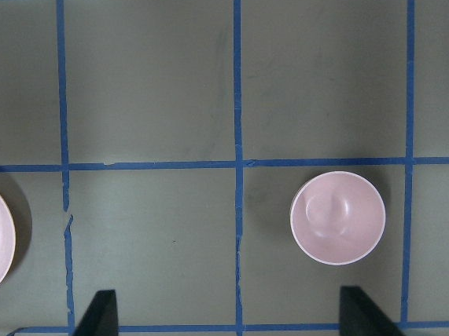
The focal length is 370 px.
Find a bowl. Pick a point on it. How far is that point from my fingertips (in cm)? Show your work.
Where the fingertips would meet: pixel (226, 296), depth ≈ 16.0 cm
Bowl: pixel (337, 213), depth ≈ 51.0 cm
Forward = object depth - fingertip depth = 51.0 - 16.0 = 35.0 cm
Right of the fingertips ≈ 18.2 cm
Down from the fingertips ≈ 0.9 cm
Distance = √(forward² + right² + down²) = √(35.0² + 18.2² + 0.9²) = 39.5 cm
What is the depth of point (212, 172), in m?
0.510
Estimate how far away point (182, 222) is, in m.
0.516
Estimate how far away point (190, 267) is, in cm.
52.0
